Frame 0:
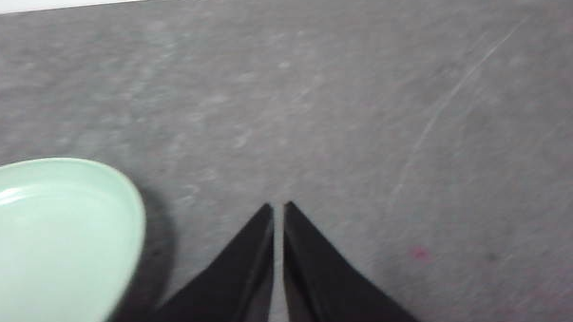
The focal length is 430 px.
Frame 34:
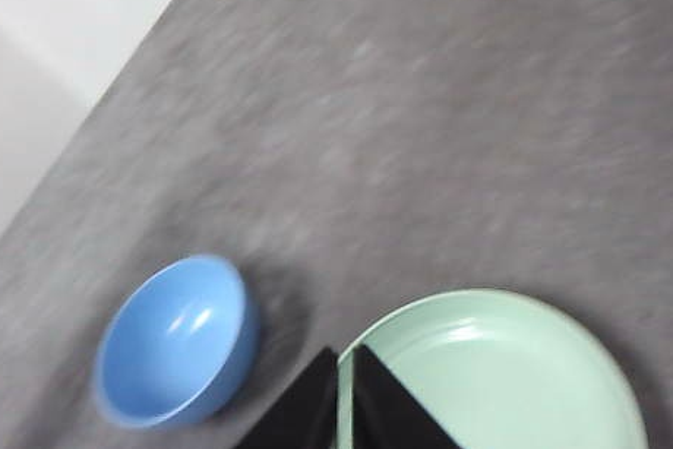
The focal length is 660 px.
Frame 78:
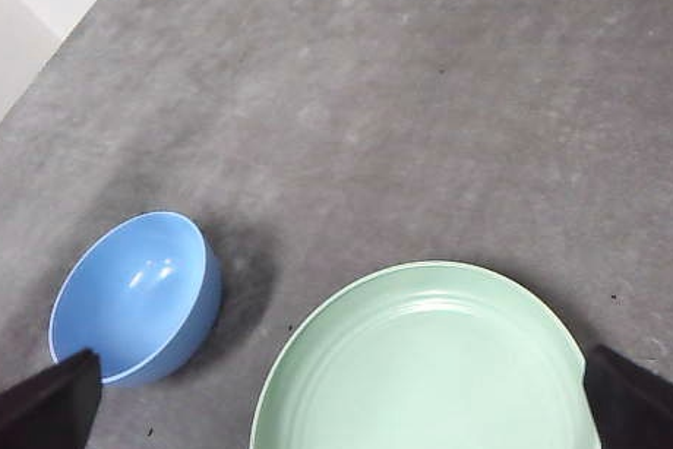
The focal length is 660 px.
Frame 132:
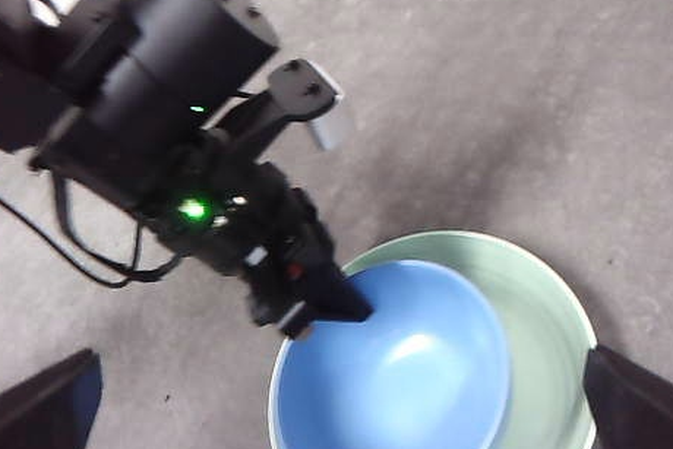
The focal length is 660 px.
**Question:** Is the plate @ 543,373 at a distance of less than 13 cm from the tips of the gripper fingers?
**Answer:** no

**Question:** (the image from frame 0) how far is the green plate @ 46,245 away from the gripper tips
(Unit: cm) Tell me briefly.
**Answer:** The fingertips are 24 cm from the green plate @ 46,245.

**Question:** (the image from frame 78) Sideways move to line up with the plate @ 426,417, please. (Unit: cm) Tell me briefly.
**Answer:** Looks like 5 cm to the right.

